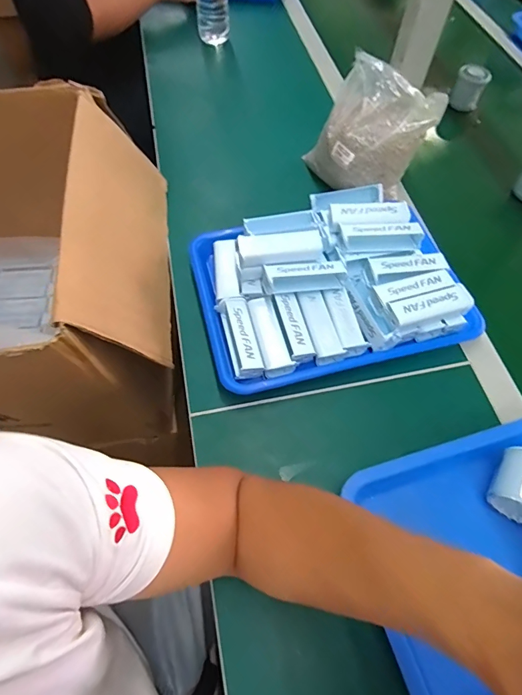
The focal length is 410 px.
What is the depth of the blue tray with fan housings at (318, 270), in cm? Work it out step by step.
Endpoints: (211, 354), (468, 291)
Real size ≈ 33.7 cm
Size in pixels = √((468 - 211)² + (354 - 291)²) = 265 px
Distance = focal length × real size / size in pixels = 410 × 33.7 / 265 = 52.1 cm
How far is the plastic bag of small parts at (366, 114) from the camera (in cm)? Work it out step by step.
Endpoints: (398, 72), (336, 190)
Real size ≈ 19.2 cm
Size in pixels = √((398 - 336)² + (190 - 72)²) = 133 px
Distance = focal length × real size / size in pixels = 410 × 19.2 / 133 = 59.2 cm
